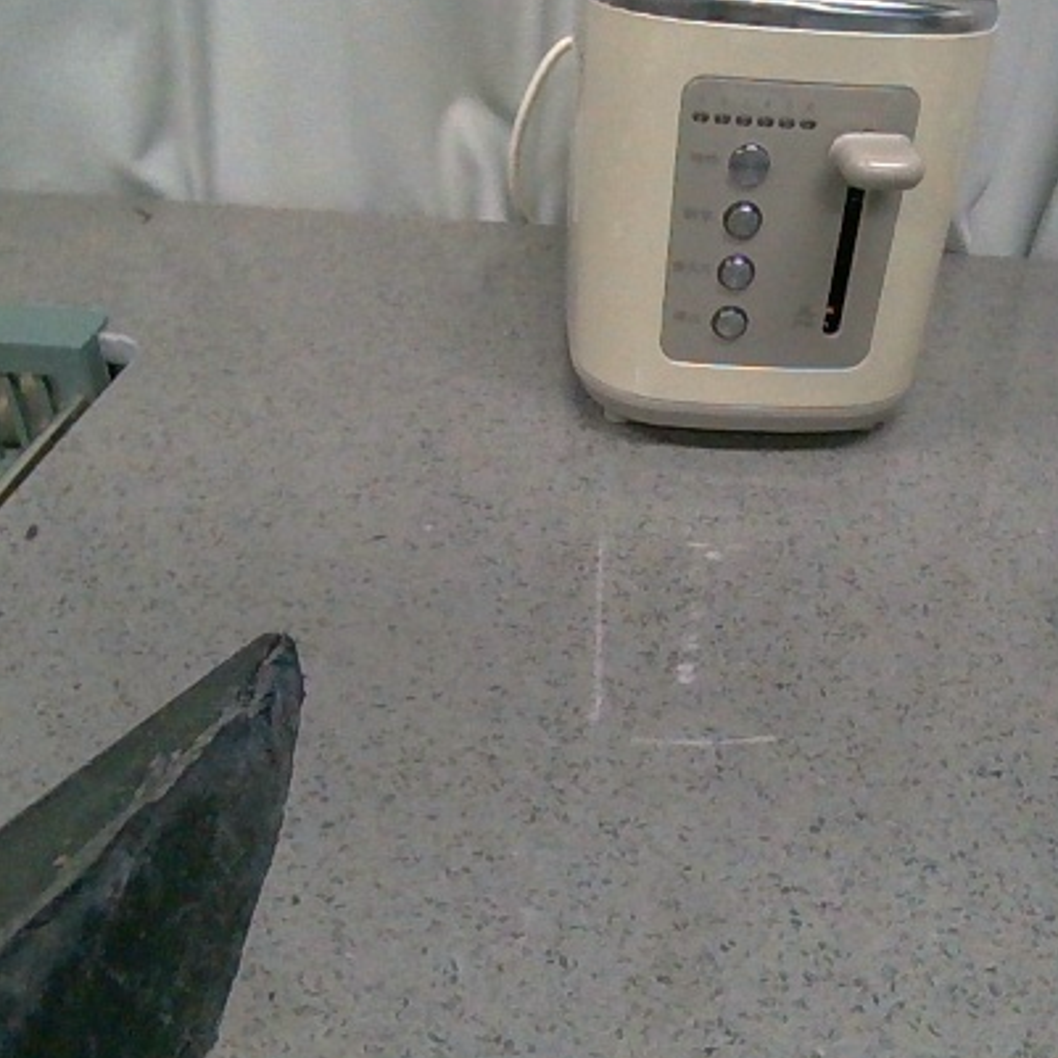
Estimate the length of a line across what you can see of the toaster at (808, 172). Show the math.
True size ~ 15.3 cm
Endpoints: (570, 163), (957, 179)
Size in the image = sqrt((957 - 570)**2 + (179 - 163)**2) = 387 px
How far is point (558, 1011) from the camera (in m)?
0.25
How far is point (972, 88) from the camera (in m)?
0.39
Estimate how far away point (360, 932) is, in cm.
26.4
